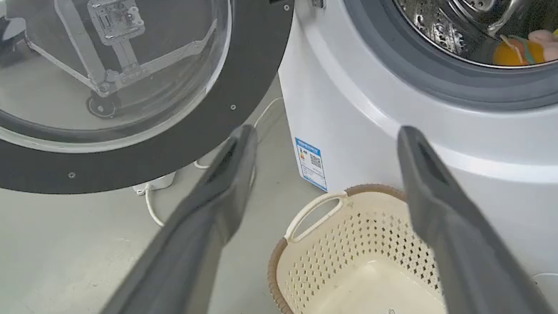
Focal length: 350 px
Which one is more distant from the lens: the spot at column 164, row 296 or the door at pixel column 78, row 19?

the door at pixel column 78, row 19

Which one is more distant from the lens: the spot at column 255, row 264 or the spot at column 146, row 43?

the spot at column 255, row 264

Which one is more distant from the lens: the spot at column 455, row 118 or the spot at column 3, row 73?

the spot at column 455, row 118

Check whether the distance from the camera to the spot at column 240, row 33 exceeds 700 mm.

nope

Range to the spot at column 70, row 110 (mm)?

388 mm

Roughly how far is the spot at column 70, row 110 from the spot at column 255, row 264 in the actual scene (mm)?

409 mm

